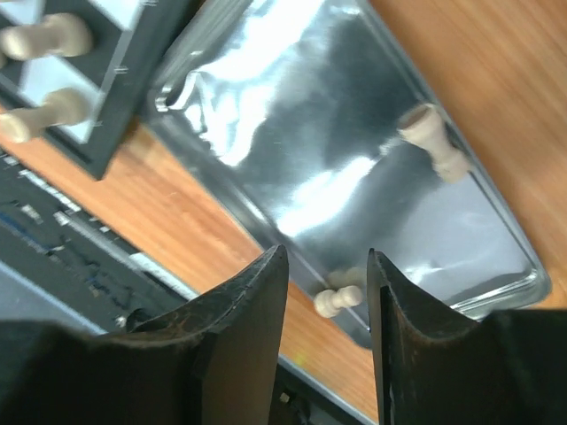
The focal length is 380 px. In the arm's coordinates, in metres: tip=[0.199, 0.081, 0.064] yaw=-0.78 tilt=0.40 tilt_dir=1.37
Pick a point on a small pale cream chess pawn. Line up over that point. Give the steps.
Small pale cream chess pawn: pixel (22, 123)
Where the gripper would land: (352, 196)
Gap right in the picture ≈ -0.128 m
Gap up in the picture ≈ 0.045 m
Picture right, in the arm's axes = (cos(yaw), sin(yaw)) = (cos(-0.78), sin(-0.78)) = (0.711, -0.703)
Picture up, in the arm's axes = (-sin(yaw), cos(yaw)) = (0.703, 0.711)
Move = gap right × picture right + gap up × picture up = -0.128 × (0.711, -0.703) + 0.045 × (0.703, 0.711) = (-0.059, 0.122) m
New position = tip + move = (0.199, 0.081) + (-0.059, 0.122) = (0.140, 0.203) m
Distance to move = √((-0.059)² + 0.122²) = 0.136 m
Lined up already (within 0.02 m)? 0.136 ≥ 0.02, so no
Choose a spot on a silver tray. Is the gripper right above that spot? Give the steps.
Silver tray: pixel (288, 84)
Where the gripper would land: (352, 196)
Gap right in the picture ≈ -0.028 m
Gap up in the picture ≈ 0.054 m
Picture right, in the arm's axes = (cos(yaw), sin(yaw)) = (cos(-0.78), sin(-0.78)) = (0.711, -0.703)
Picture up, in the arm's axes = (-sin(yaw), cos(yaw)) = (0.703, 0.711)
Move = gap right × picture right + gap up × picture up = -0.028 × (0.711, -0.703) + 0.054 × (0.703, 0.711) = (0.018, 0.058) m
New position = tip + move = (0.199, 0.081) + (0.018, 0.058) = (0.217, 0.139) m
Distance to move = √(0.018² + 0.058²) = 0.061 m
Lined up (within 0.02 m)? 0.061 ≥ 0.02, so no
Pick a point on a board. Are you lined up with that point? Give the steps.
Board: pixel (134, 26)
Where the gripper would land: (352, 196)
Gap right in the picture ≈ -0.085 m
Gap up in the picture ≈ 0.079 m
Picture right, in the arm's axes = (cos(yaw), sin(yaw)) = (cos(-0.78), sin(-0.78)) = (0.711, -0.703)
Picture up, in the arm's axes = (-sin(yaw), cos(yaw)) = (0.703, 0.711)
Move = gap right × picture right + gap up × picture up = -0.085 × (0.711, -0.703) + 0.079 × (0.703, 0.711) = (-0.005, 0.116) m
New position = tip + move = (0.199, 0.081) + (-0.005, 0.116) = (0.194, 0.197) m
Distance to move = √((-0.005)² + 0.116²) = 0.116 m
Lined up (within 0.02 m)? 0.116 ≥ 0.02, so no
